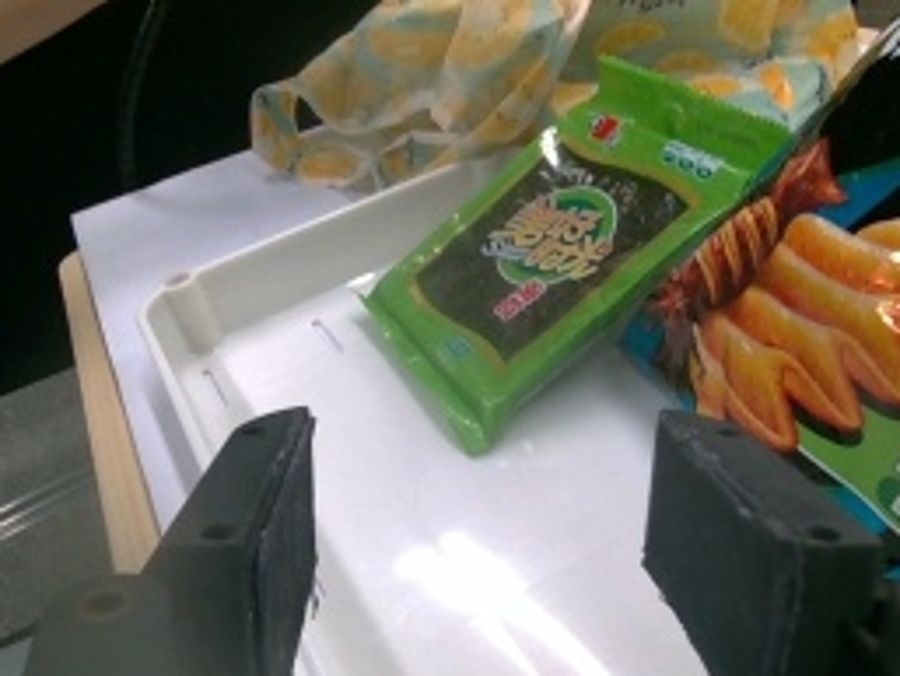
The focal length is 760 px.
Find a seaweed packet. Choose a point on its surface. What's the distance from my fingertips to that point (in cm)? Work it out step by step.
Where the fingertips would meet: at (476, 463), depth ≈ 11.2 cm
Seaweed packet: at (527, 274), depth ≈ 29.6 cm
Ahead = object depth − fingertip depth = 29.6 − 11.2 = 18.4 cm
Right of the fingertips ≈ 3.4 cm
Down from the fingertips ≈ -6.2 cm
Straight-line distance = √(ahead² + right² + down²) = √(18.4² + 3.4² + (-6.2)²) = 19.7 cm
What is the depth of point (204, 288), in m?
0.346
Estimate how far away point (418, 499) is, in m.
0.258
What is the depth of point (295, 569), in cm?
9.2
